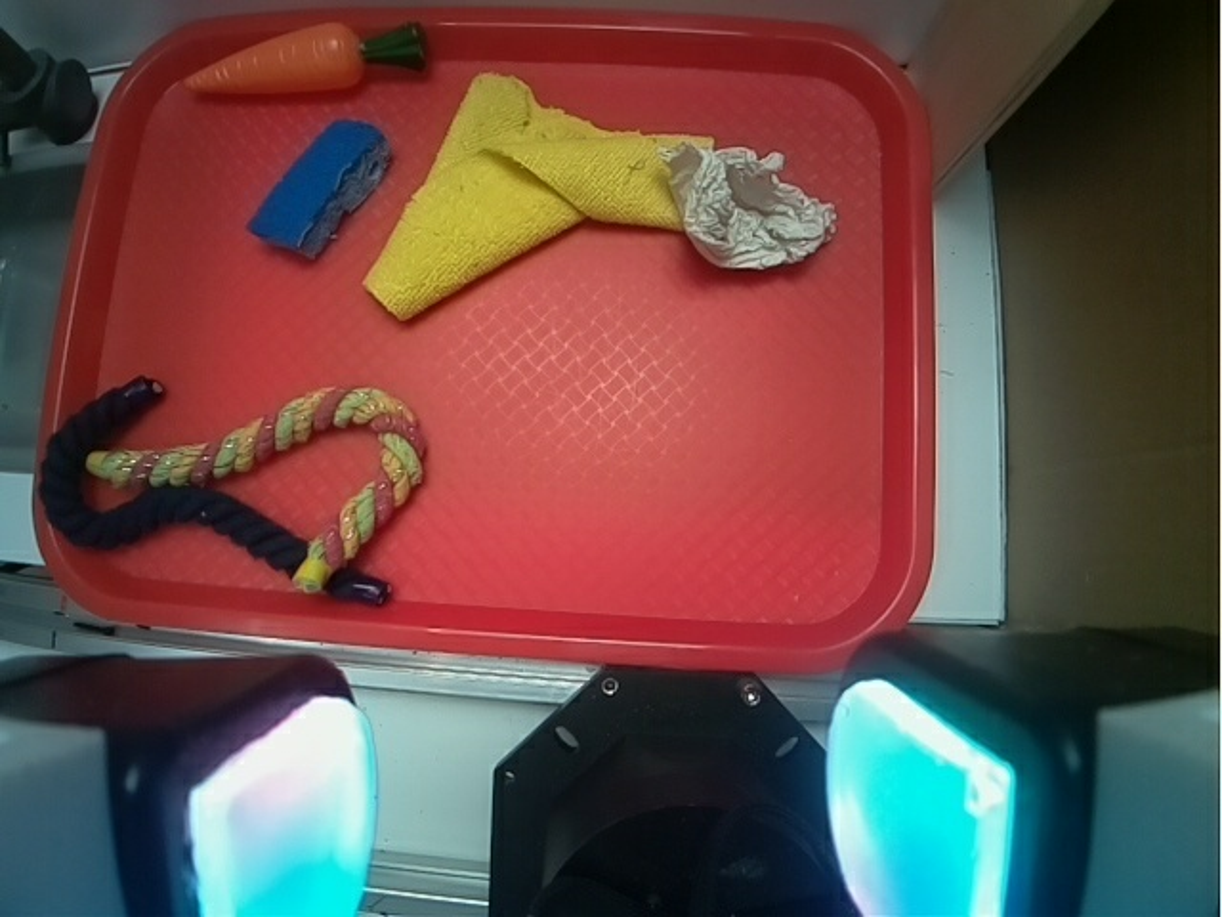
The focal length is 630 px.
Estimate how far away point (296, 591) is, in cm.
28.9
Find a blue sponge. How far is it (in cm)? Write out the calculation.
Location: (321, 186)
Opposite edges: (274, 246), (375, 128)
Span in the image = √((375 − 274)² + (246 − 128)²) = 155 px
Actual span ≈ 7.4 cm
Distance from the camera = focal length × actual span / span in the image = 630 × 7.4 / 155 = 30.1 cm
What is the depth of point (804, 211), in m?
0.282
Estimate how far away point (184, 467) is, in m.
0.281
